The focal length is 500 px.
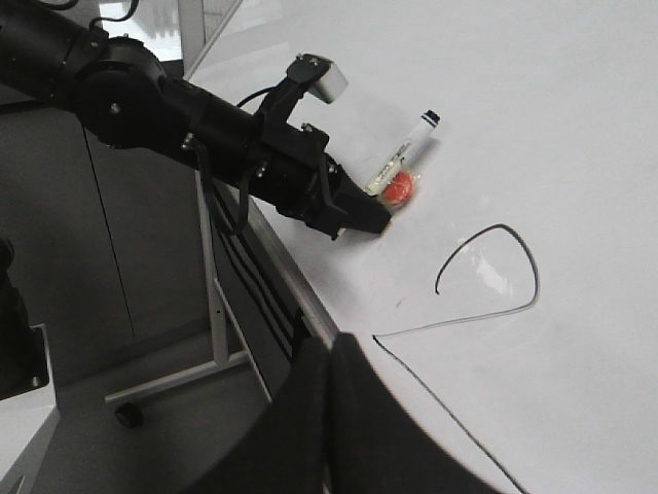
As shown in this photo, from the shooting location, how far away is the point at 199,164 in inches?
13.67

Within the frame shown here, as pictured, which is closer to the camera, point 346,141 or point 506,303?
point 506,303

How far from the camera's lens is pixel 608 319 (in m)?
0.304

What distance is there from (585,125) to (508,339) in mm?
156

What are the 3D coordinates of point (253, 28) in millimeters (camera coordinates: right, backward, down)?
(-115, -729, -299)

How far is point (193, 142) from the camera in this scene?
34.1cm

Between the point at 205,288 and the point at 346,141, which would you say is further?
the point at 205,288

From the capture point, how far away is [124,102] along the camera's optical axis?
0.314 meters

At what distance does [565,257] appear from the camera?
0.333m

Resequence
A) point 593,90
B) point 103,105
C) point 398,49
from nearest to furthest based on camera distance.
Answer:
1. point 103,105
2. point 593,90
3. point 398,49

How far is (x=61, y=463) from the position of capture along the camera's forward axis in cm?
123.2

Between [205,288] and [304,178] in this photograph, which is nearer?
[304,178]

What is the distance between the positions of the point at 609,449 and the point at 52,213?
105.5 cm

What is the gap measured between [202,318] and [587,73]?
48.36 inches

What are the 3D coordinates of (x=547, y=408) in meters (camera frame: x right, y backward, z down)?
(0.132, -0.313, 0.106)

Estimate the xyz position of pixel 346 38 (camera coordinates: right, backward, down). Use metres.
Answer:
(0.016, -0.567, -0.222)

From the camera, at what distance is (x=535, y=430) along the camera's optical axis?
0.314 meters

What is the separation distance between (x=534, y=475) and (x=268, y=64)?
56.2 cm

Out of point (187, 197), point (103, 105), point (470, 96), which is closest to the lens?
point (103, 105)

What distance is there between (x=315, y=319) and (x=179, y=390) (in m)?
1.032

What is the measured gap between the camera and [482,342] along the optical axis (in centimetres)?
35.6

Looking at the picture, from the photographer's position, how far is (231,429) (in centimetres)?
127.9

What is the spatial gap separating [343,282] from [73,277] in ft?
3.029
